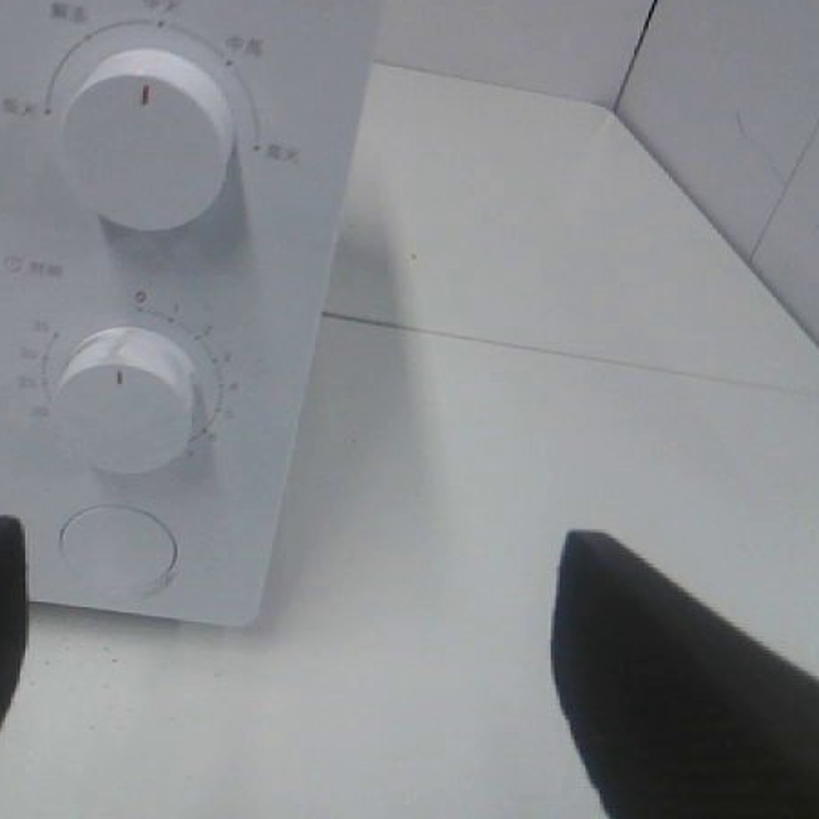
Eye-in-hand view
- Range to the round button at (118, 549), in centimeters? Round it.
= 27
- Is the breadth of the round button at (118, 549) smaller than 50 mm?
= yes
